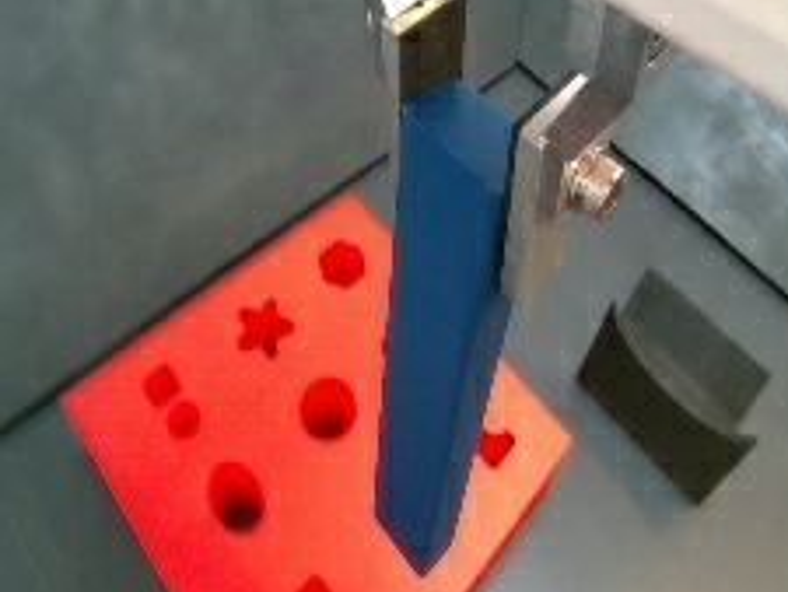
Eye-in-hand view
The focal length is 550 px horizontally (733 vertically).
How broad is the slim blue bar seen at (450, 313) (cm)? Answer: Probably around 3.5 centimeters.
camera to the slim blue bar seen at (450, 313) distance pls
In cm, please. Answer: Somewhere near 15.1 centimeters.
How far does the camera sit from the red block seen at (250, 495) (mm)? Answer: Roughly 346 millimeters from the viewpoint.
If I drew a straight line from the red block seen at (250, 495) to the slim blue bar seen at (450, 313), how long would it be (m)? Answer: Just about 0.244 meters.
